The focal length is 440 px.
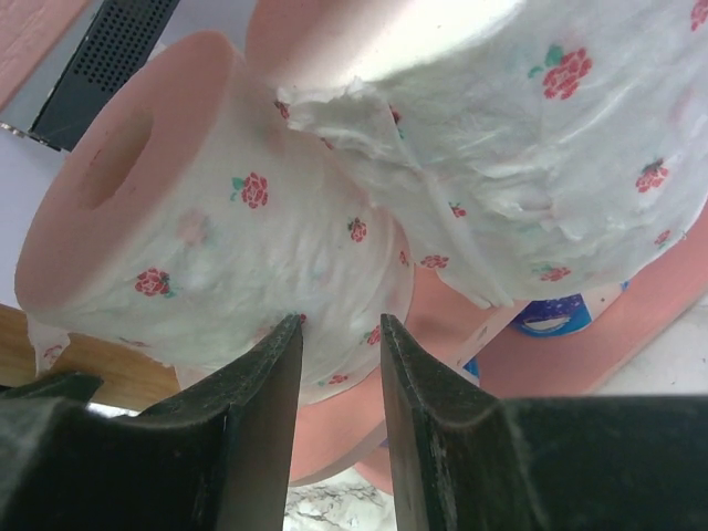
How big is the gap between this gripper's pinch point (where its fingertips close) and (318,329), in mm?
8

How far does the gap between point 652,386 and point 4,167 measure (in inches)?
32.79

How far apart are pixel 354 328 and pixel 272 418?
7.3 cm

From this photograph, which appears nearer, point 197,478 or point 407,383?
point 197,478

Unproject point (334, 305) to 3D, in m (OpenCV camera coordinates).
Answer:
(-0.008, 0.013, 0.151)

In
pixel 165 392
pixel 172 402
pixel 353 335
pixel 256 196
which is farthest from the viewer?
pixel 165 392

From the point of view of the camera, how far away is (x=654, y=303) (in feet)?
0.982

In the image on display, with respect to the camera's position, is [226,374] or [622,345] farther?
[622,345]

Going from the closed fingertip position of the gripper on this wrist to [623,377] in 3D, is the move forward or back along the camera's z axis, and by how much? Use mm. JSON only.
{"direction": "forward", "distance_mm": 151}

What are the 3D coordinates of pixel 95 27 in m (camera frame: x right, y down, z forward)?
(-0.192, -0.177, 0.315)

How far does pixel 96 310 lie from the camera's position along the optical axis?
0.117 metres

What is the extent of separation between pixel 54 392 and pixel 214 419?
0.149 m

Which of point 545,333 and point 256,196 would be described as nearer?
point 256,196

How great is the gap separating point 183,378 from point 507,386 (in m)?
0.231

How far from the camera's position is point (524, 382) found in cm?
31.2

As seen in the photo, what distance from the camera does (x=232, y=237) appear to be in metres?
0.121

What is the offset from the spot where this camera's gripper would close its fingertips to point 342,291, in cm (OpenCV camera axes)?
(0.1, -1.1, 0.1)

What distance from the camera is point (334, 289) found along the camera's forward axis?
0.486ft

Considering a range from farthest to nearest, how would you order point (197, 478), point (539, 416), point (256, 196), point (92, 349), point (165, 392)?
point (165, 392) > point (92, 349) > point (256, 196) > point (197, 478) > point (539, 416)

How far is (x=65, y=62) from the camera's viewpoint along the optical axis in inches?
12.19

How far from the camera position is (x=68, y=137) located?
1.059 feet

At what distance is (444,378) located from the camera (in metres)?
0.088

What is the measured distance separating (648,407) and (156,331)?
5.00 inches

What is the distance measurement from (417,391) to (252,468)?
32 millimetres

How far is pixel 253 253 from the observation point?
126 millimetres

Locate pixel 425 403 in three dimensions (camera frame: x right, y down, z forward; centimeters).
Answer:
(1.2, 2.3, 7.4)

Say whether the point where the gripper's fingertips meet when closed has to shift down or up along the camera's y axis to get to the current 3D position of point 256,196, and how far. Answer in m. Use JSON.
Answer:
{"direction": "up", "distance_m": 0.040}
